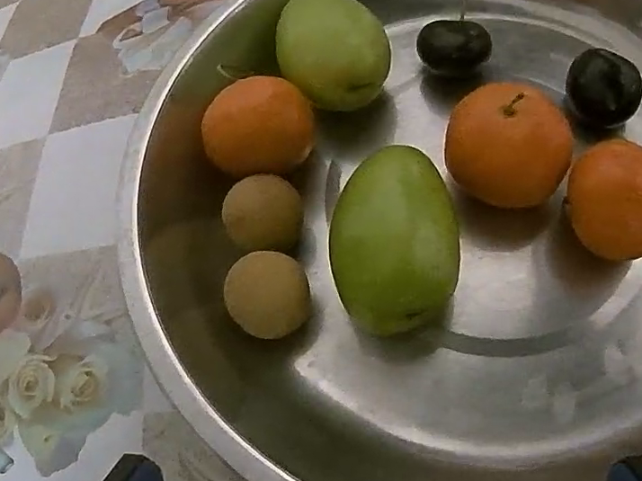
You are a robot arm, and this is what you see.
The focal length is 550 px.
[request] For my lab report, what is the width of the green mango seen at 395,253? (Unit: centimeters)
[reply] ~3.5 centimeters
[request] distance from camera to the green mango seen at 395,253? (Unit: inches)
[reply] ~5.4 inches
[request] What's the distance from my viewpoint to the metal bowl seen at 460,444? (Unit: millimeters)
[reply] ~154 millimeters
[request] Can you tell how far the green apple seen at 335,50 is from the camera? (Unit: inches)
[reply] ~6.6 inches
